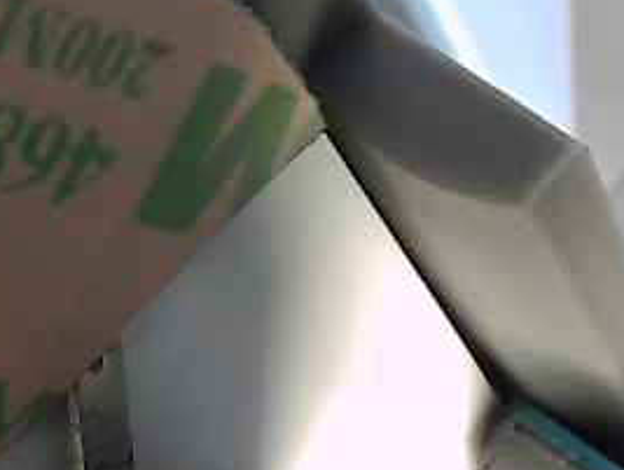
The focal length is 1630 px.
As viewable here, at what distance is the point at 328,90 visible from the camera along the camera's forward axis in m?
0.119

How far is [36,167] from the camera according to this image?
99mm

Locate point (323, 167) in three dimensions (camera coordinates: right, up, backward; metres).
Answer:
(0.001, 0.005, -0.118)

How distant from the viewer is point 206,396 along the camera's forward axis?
0.406 ft

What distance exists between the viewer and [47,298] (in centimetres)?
10.6

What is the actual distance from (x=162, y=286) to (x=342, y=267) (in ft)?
0.058

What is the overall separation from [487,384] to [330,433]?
19 mm

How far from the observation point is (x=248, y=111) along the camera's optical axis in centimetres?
11.0

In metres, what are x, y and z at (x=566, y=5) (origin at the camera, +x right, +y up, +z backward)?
(0.048, 0.043, -0.300)

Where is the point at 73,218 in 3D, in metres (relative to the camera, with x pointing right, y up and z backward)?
(-0.015, 0.001, -0.104)

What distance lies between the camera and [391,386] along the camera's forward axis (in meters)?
0.139

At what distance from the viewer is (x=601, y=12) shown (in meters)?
0.308

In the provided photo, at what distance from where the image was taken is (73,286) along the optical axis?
107 millimetres

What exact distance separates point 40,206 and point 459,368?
0.178ft

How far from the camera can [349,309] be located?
0.129 meters

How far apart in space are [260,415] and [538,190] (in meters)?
0.033

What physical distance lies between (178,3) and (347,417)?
0.160 feet
